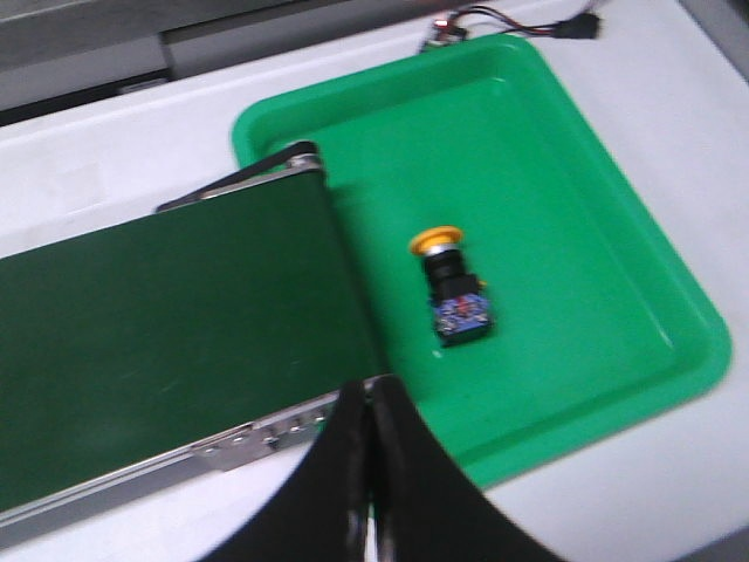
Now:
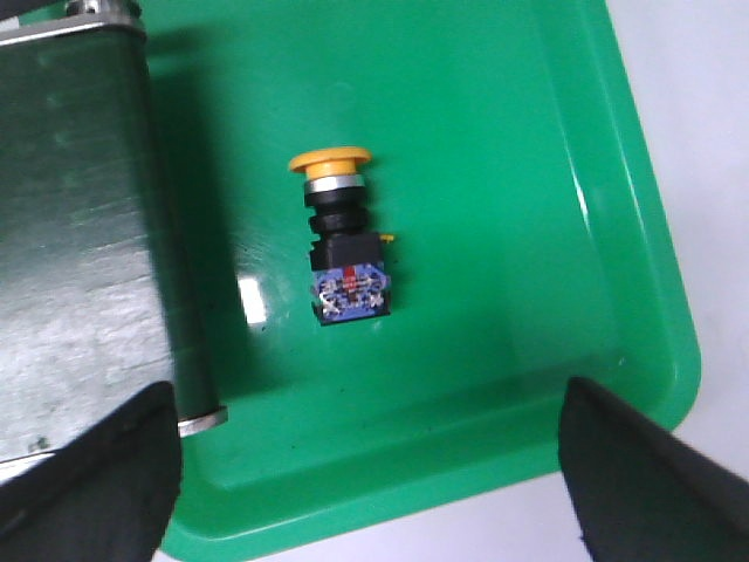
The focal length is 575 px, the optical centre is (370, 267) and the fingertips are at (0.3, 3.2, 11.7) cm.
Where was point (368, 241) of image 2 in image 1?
[469, 280]
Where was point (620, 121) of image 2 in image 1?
[624, 196]
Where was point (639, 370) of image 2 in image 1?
[687, 346]
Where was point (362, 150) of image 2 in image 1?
[455, 227]
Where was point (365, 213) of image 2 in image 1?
[464, 267]
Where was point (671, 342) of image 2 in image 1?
[705, 323]
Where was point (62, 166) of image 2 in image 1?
[292, 242]
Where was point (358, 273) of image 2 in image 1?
[467, 299]
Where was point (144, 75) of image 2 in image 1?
[326, 196]
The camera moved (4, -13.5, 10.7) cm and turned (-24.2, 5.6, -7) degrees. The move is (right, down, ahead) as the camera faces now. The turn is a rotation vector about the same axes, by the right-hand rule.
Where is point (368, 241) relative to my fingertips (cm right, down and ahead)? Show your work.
Match in image 1: (469, 280)
Lens distortion: small
Corrected for the turn = (469, 280) rotated by (24.2, -5.6, 7) degrees = (430, 36)
Shift in y = 36 - 241 = -205 px
Pixels from centre = 36 - 267 = -231 px
Depth = (focal length * move down - pixels from centre * move ahead) / shift = (575 * (-13.5) - (-231) * 10.7) / (-205) = (-7762.5 - (-2471.7)) / (-205) = -5290.8 / (-205) = 25.8 cm
Right of the camera = (x - centre x) * depth / focal length = (368 - 370) * 25.8 / 575 = -0.1 cm
Down from the camera = (y - centre y) * depth / focal length = (241 - 267) * 25.8 / 575 = -1.2 cm
Offset = (right, down, depth) - fingertips = (-0.1, -1.2, 25.8) - (0.3, 3.2, 11.7) = (-0.4, -4.4, 14.1) cm
Between the fingers? no
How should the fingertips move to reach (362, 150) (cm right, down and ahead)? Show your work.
Match in image 1: (455, 227)
Lens distortion: small
Corrected for the turn = (455, 227) rotated by (24.2, -5.6, 7) degrees = (425, -29)
Shift in y = -29 - 150 = -179 px
Pixels from centre = -29 - 267 = -296 px
Depth = (focal length * move down - pixels from centre * move ahead) / shift = (575 * (-13.5) - (-296) * 10.7) / (-179) = (-7762.5 - (-3167.2)) / (-179) = -4595.3 / (-179) = 25.7 cm
Right of the camera = (x - centre x) * depth / focal length = (362 - 370) * 25.7 / 575 = -0.4 cm
Down from the camera = (y - centre y) * depth / focal length = (150 - 267) * 25.7 / 575 = -5.2 cm
Offset = (right, down, depth) - fingertips = (-0.4, -5.2, 25.7) - (0.3, 3.2, 11.7) = (-0.7, -8.4, 14.0) cm
Between the fingers? no
